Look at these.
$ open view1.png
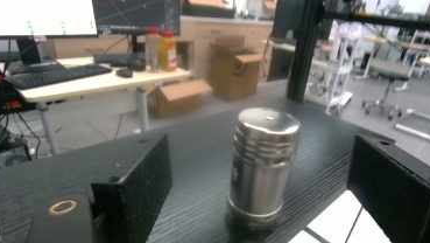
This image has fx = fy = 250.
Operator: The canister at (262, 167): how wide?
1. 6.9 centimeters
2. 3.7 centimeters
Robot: 2
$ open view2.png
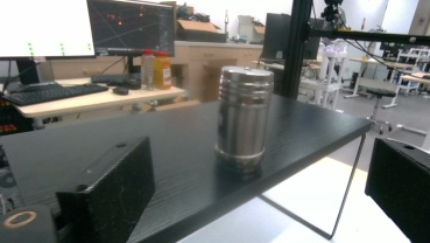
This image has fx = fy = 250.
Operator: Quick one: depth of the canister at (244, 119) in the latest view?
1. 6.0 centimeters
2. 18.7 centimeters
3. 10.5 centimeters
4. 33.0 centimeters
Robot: 2
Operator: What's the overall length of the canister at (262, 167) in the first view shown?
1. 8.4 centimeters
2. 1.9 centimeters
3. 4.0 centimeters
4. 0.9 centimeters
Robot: 1
